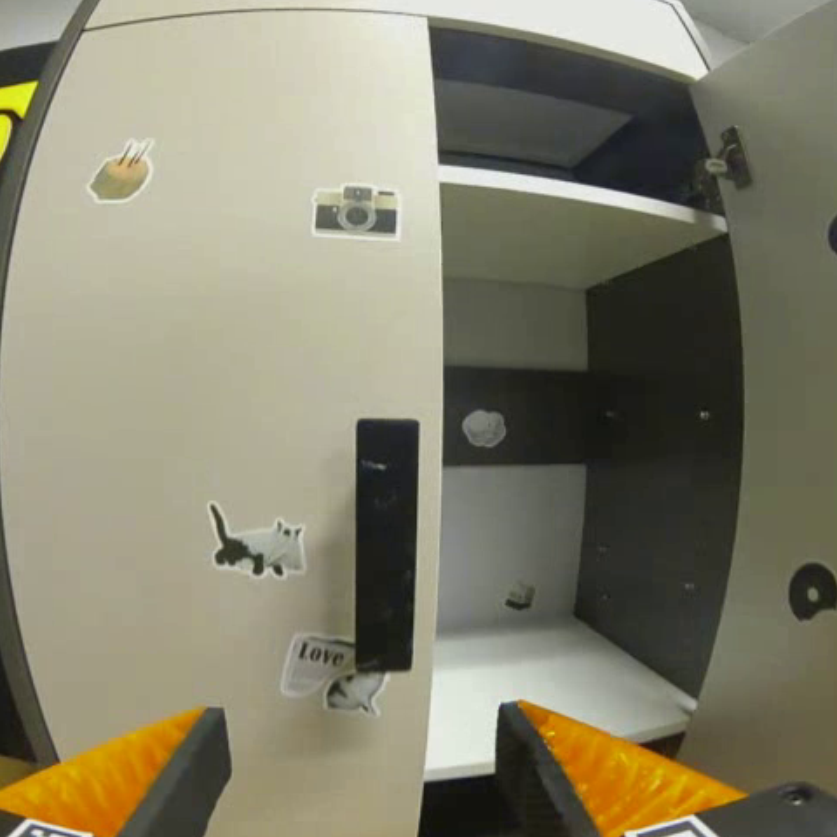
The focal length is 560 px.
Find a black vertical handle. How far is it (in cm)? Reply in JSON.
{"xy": [386, 555], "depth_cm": 25.7}
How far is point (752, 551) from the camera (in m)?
0.322
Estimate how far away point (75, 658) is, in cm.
28.0
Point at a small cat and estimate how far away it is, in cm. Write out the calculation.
Position in the image: (269, 546)
Endpoints: (215, 535), (301, 556)
Size in pixels = sqrt((301 - 215)**2 + (556 - 535)**2) = 89 px
True size ~ 4.7 cm
Depth = focal length * true size / size in pixels = 560 * 4.7 / 89 = 29.6 cm
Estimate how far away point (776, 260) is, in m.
0.276
